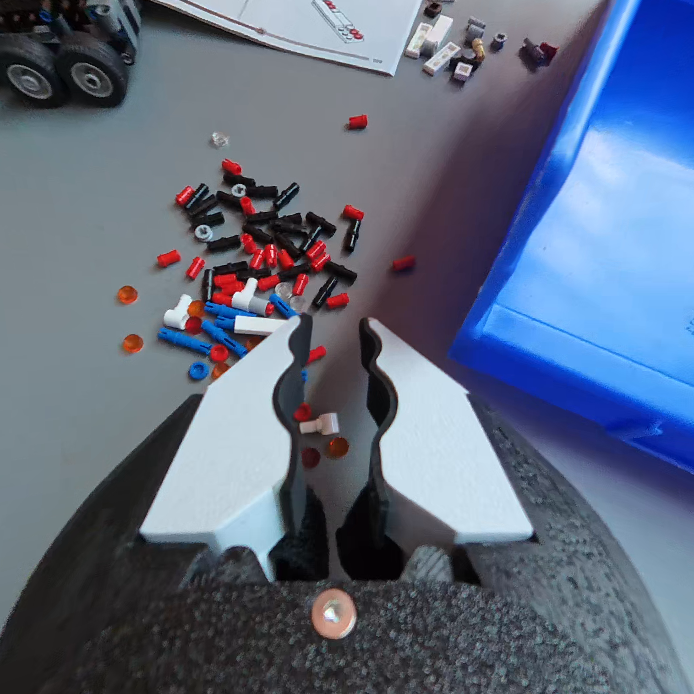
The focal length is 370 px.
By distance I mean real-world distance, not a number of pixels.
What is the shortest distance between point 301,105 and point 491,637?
0.243m

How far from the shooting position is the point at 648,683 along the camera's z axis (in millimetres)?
46

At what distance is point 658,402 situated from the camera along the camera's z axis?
0.362 feet

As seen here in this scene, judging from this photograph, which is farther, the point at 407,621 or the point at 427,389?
the point at 427,389

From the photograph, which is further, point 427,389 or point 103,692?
point 427,389

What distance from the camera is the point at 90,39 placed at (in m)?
0.184

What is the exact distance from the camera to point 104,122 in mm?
205

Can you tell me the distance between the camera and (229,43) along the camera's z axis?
22.4 centimetres

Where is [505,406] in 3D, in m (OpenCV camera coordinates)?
(0.069, 0.026, 0.161)

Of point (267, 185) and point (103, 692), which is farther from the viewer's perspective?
point (267, 185)

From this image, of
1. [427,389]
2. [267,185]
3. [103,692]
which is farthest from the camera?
[267,185]

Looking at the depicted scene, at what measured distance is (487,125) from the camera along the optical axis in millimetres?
208

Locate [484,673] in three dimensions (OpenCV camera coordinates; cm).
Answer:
(1.6, 3.9, 4.3)

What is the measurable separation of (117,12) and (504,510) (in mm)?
271

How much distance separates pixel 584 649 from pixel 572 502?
0.96 inches

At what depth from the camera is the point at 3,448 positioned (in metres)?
0.152

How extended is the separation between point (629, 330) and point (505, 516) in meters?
0.150

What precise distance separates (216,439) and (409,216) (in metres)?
0.152

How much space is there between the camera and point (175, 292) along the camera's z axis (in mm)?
175

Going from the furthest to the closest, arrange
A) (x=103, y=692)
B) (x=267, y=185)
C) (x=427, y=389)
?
1. (x=267, y=185)
2. (x=427, y=389)
3. (x=103, y=692)

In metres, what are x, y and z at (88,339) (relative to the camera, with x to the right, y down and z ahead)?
(-0.119, -0.003, 0.167)

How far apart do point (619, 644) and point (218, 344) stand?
157mm

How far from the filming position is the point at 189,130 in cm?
20.5
